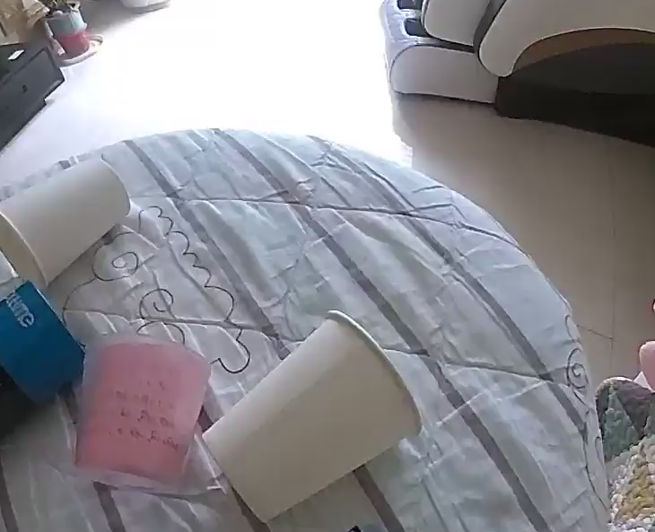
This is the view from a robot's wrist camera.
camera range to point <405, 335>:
32.0 centimetres.
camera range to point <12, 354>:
25.7 centimetres.
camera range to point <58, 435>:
28.0 centimetres.
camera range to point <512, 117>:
166.1 centimetres.
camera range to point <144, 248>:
37.2 centimetres.
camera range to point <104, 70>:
197.2 centimetres.
